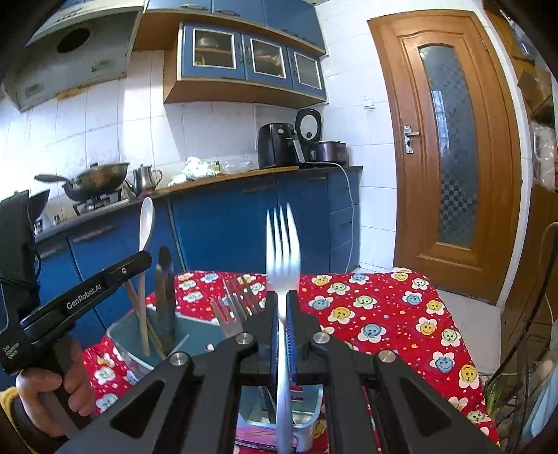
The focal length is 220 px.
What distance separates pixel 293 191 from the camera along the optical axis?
100.2 cm

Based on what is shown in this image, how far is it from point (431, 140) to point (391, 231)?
2.244 ft

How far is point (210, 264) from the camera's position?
2.580 ft

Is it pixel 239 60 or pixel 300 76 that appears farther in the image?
pixel 300 76

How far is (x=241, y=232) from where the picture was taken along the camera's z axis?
852 millimetres

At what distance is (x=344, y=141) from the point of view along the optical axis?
1.38 metres

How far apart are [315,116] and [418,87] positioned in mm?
792

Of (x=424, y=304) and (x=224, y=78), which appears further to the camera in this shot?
(x=224, y=78)

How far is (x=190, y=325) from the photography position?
17.4cm

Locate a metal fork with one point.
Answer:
[281, 241]

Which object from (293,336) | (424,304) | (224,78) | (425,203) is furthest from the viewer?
(425,203)

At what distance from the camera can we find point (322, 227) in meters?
1.21

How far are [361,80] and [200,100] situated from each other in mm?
1077

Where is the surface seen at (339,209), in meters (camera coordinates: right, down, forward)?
(0.371, -0.209, 1.285)

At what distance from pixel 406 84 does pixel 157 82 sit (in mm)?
1497

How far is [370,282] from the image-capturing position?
372mm

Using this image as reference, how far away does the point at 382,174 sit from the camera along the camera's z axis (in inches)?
49.80

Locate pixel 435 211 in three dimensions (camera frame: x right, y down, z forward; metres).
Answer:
(0.954, -0.191, 1.046)
